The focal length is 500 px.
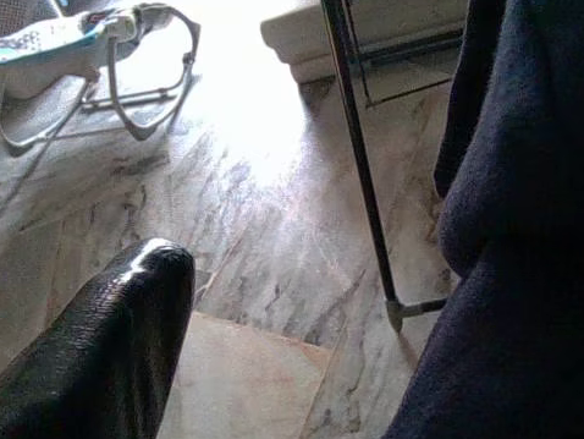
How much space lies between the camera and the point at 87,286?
78 millimetres

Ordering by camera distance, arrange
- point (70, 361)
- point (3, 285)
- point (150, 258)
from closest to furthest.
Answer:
point (70, 361) < point (150, 258) < point (3, 285)

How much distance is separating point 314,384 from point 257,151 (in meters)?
0.568

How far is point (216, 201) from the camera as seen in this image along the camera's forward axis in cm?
103.9

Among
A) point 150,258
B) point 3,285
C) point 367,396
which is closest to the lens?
point 150,258

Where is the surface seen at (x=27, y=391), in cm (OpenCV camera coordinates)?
(-3.2, 2.1, 6.0)

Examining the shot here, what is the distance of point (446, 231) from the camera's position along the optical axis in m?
0.097

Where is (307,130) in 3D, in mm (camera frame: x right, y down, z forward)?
(37, -197, 1109)

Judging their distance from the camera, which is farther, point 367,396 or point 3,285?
point 3,285

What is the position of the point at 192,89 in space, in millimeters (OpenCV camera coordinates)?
(-265, -347, 1359)

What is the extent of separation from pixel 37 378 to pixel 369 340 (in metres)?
0.712

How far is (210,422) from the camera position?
72.8 centimetres

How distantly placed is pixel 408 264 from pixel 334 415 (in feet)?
0.892

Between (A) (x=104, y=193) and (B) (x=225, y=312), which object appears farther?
(A) (x=104, y=193)

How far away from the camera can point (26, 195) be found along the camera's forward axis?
1262 mm

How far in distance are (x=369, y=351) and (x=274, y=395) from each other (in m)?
0.157

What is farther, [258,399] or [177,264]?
[258,399]

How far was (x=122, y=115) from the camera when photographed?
1.163 meters

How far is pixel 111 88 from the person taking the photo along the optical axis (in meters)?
1.157

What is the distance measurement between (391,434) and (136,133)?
1.191m

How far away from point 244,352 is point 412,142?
1.751 ft

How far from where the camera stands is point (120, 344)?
0.232 feet

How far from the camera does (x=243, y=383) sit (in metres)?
0.755
